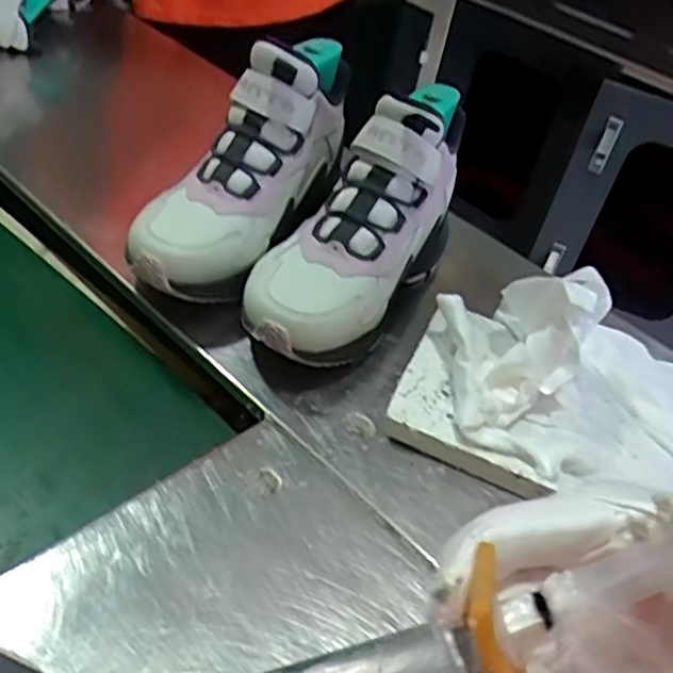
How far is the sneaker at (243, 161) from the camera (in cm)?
48.7
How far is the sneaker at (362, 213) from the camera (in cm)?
47.2
